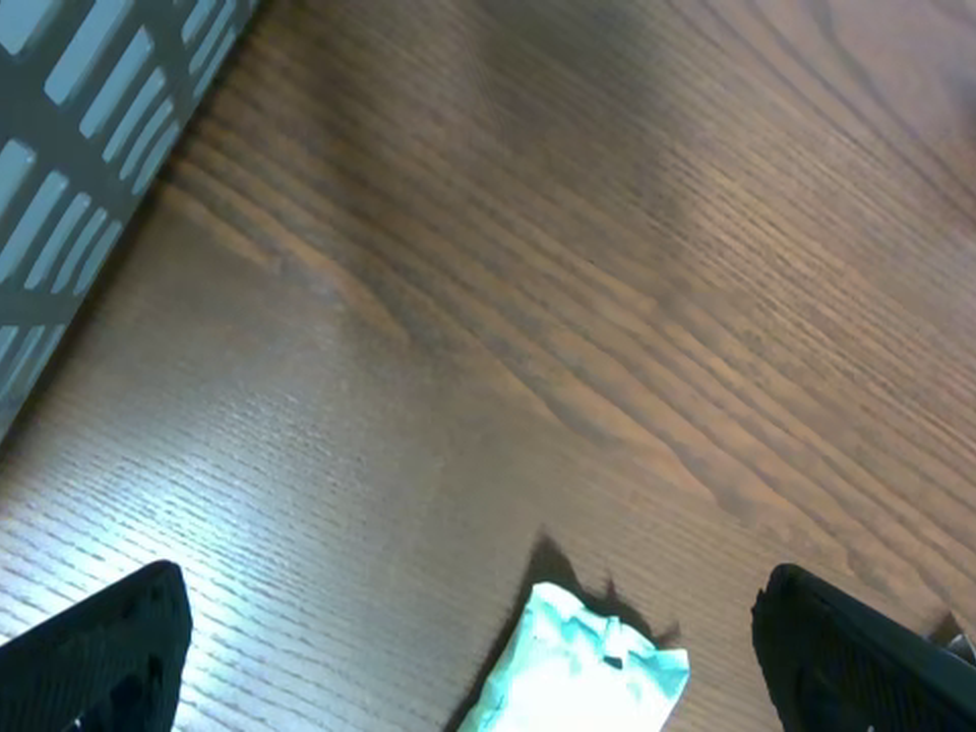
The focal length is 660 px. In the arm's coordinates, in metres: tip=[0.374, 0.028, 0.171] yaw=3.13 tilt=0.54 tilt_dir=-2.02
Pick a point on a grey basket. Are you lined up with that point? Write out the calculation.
Grey basket: pixel (5, 108)
Spot straight below the gripper: (357, 459)
Offset right in the image ~ -0.071 m
Offset up in the image ~ 0.076 m
Image right, in the arm's axes = (cos(yaw), sin(yaw)) = (cos(3.13), sin(3.13)) = (-1.000, 0.012)
Image up, in the arm's axes = (-sin(yaw), cos(yaw)) = (-0.012, -1.000)
Move = offset right * image right + offset up * image up = -0.071 * (-1.000, 0.012) + 0.076 * (-0.012, -1.000) = (0.070, -0.077) m
Target = tip + move = (0.374, 0.028) + (0.070, -0.077) = (0.444, -0.049) m
Length of the move = sqrt(0.070**2 + (-0.077)**2) = 0.104 m
Lined up (within 0.02 m)? 0.104 >= 0.02, so no
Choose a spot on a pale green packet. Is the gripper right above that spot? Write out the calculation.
Pale green packet: pixel (582, 678)
Spot straight below the gripper: (357, 459)
Offset right in the image ~ 0.088 m
Offset up in the image ~ -0.087 m
Image right, in the arm's axes = (cos(yaw), sin(yaw)) = (cos(3.13), sin(3.13)) = (-1.000, 0.012)
Image up, in the arm's axes = (-sin(yaw), cos(yaw)) = (-0.012, -1.000)
Move = offset right * image right + offset up * image up = 0.088 * (-1.000, 0.012) + (-0.087) * (-0.012, -1.000) = (-0.087, 0.088) m
Target = tip + move = (0.374, 0.028) + (-0.087, 0.088) = (0.287, 0.116) m
Length of the move = sqrt((-0.087)**2 + 0.088**2) = 0.124 m
Lined up (within 0.02 m)? 0.124 >= 0.02, so no
